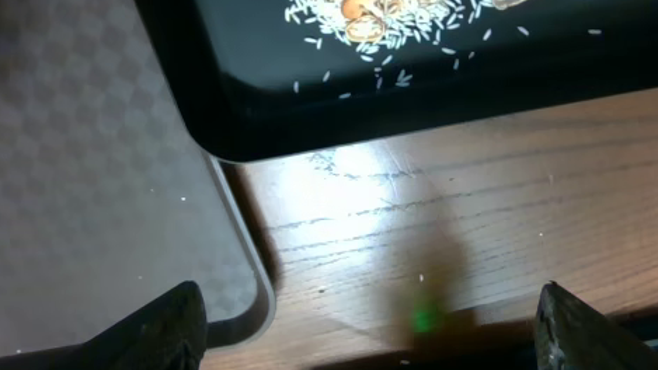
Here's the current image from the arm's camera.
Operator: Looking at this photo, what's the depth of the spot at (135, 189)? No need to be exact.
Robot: 29 cm
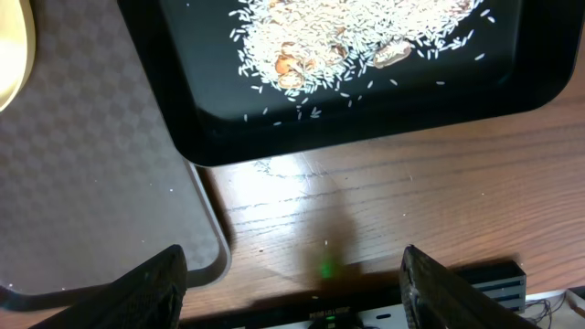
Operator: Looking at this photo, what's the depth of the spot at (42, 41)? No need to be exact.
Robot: 22 cm
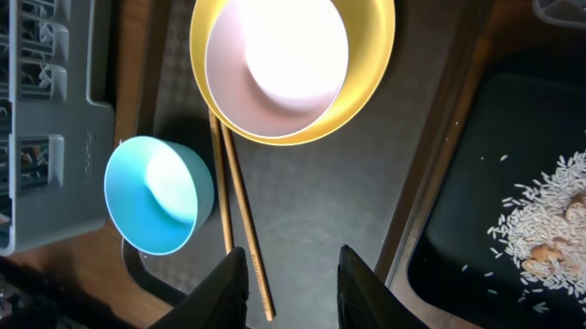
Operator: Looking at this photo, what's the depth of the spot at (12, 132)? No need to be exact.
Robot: 28 cm
